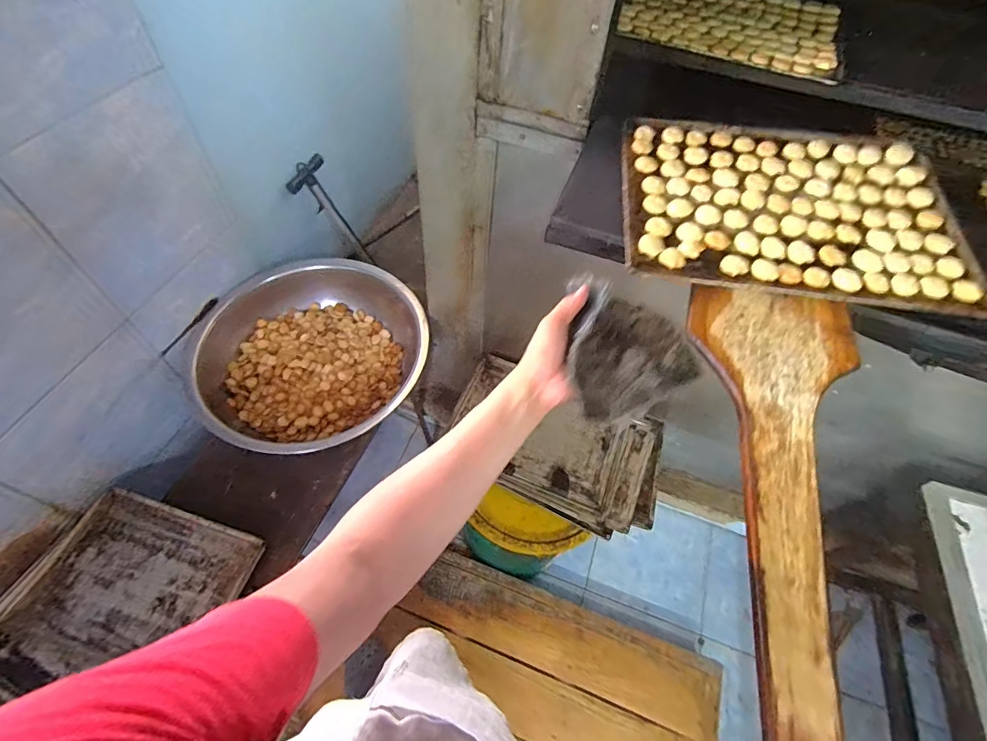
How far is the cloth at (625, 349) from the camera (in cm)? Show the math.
Opposite edges: (592, 275), (592, 422)
Physical span ≈ 17.3 cm
Span in the image = 422 - 275 = 147 px
Focal length ≈ 460 px
Distance = focal length · physical span / span in the image = 460 · 17.3 / 147 = 54.1 cm
